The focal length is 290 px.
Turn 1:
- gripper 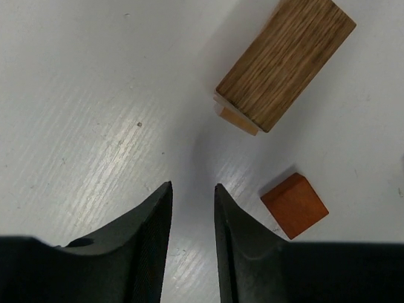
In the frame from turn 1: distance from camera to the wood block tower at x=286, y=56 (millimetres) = 121
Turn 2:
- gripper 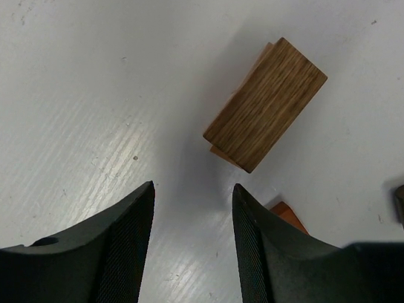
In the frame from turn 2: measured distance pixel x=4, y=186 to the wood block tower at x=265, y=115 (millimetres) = 175
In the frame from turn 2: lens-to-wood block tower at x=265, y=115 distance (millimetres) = 136
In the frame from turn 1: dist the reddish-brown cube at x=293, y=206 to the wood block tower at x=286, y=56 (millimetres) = 95
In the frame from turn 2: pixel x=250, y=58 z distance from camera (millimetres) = 190
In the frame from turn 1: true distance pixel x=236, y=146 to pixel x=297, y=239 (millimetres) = 77
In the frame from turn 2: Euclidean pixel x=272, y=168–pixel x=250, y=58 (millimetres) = 75
